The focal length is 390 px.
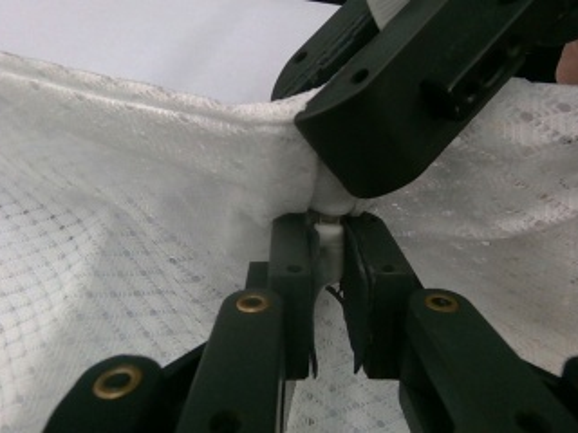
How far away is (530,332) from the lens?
0.411 ft

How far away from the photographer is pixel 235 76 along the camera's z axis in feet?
0.751

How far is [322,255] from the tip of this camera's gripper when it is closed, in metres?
0.012

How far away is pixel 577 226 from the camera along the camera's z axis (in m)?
0.118

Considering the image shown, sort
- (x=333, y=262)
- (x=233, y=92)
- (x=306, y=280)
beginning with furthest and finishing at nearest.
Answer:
(x=233, y=92), (x=333, y=262), (x=306, y=280)

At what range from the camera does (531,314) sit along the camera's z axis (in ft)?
0.412

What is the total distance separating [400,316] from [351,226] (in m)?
0.030

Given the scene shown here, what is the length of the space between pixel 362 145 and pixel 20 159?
0.145 metres

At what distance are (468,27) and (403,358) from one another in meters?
0.075

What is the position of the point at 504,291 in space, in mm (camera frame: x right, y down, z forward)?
(71, 25, 128)

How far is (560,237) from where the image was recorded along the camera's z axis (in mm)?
119

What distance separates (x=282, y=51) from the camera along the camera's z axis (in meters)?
0.245

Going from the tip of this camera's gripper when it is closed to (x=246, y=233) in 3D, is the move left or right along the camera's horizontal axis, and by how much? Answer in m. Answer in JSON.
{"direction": "left", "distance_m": 0.024}

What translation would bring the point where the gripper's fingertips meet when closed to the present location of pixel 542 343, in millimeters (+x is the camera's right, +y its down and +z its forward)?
(71, 34, 11)

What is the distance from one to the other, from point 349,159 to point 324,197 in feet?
0.063

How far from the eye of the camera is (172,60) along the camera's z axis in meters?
0.234

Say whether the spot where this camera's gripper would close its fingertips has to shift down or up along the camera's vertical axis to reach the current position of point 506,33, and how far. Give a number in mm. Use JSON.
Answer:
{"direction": "up", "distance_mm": 47}

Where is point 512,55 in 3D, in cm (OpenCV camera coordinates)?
(5.2, -3.7, 9.0)

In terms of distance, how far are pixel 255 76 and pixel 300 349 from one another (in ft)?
0.619

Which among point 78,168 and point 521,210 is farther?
point 78,168

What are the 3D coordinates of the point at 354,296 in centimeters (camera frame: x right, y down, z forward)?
(1.4, 1.8, 8.6)

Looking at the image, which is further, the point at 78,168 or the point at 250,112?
the point at 78,168

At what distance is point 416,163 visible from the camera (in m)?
0.097

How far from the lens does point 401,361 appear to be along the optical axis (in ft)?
0.257

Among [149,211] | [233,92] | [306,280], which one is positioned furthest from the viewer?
[233,92]

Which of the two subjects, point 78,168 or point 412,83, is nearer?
point 412,83
